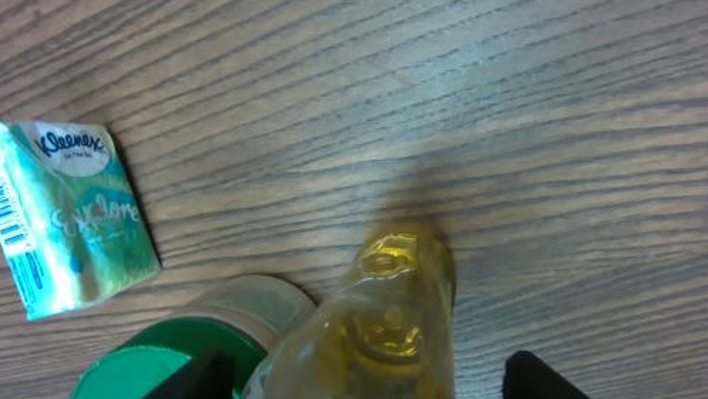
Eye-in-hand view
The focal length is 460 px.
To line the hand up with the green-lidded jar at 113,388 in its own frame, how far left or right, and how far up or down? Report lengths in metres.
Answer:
left by 0.079, then down by 0.035
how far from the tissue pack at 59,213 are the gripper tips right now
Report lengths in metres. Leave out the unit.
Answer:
0.151
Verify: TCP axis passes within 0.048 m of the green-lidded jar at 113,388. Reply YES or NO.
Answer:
NO.
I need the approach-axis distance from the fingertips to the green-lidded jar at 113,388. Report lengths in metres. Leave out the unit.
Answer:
0.028
